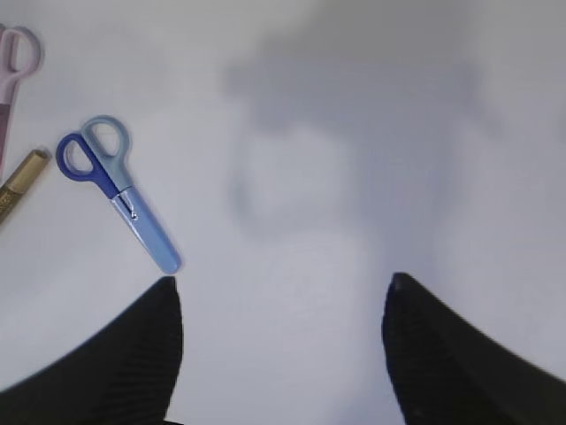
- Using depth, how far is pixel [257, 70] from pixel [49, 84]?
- 15.3 cm
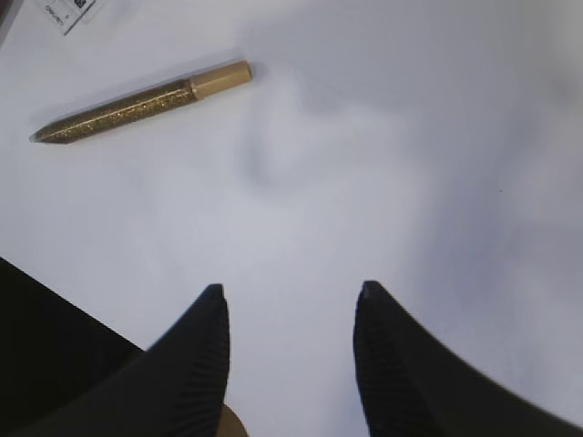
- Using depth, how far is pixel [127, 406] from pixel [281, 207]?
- 20.5 cm
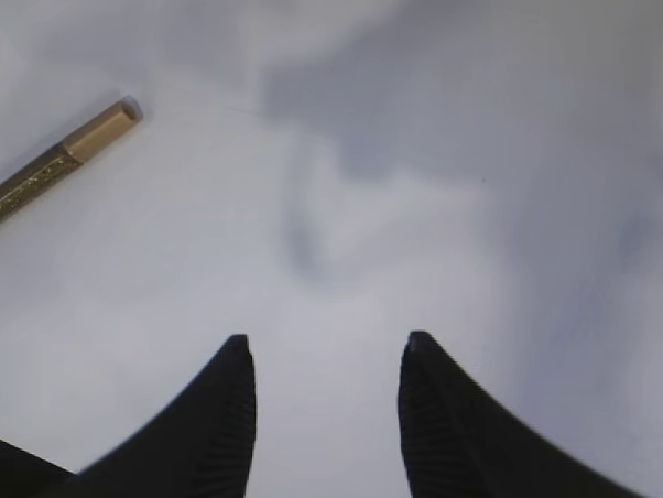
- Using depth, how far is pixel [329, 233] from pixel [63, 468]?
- 19.1 cm
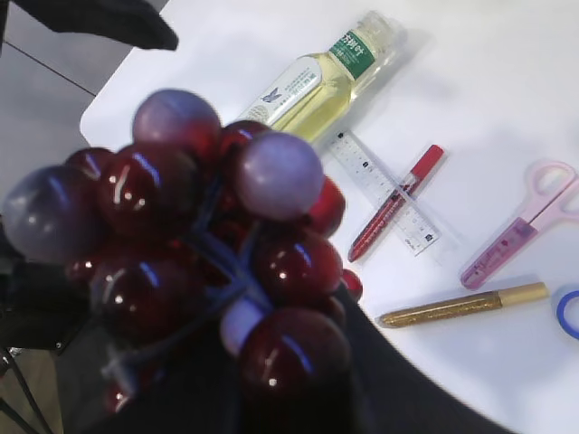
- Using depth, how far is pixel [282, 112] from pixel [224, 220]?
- 35.9 cm
